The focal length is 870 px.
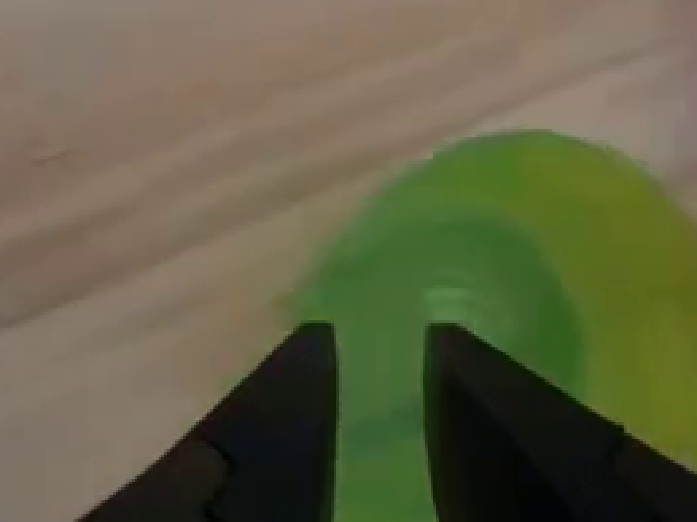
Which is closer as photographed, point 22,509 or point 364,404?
point 22,509

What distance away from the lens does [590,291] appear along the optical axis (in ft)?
0.84

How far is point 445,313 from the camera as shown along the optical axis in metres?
0.24

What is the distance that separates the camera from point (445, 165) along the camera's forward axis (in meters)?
0.24

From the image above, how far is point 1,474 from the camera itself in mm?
196

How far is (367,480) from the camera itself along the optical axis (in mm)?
229

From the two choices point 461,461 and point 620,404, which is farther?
point 620,404

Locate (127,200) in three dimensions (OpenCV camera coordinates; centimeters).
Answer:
(-5.3, -1.5, 20.7)

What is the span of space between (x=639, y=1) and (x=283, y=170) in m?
0.12

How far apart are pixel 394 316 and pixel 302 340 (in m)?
0.14

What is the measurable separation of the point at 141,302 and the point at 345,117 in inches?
2.81

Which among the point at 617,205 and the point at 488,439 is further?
the point at 617,205

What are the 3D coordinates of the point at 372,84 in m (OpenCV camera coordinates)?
(0.006, -0.047, 0.230)

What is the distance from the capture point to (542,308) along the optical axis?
250mm

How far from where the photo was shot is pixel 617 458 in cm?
7.2

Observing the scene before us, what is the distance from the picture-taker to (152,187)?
209 millimetres

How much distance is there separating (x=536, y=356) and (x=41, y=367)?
0.436 ft

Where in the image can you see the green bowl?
[523, 348]
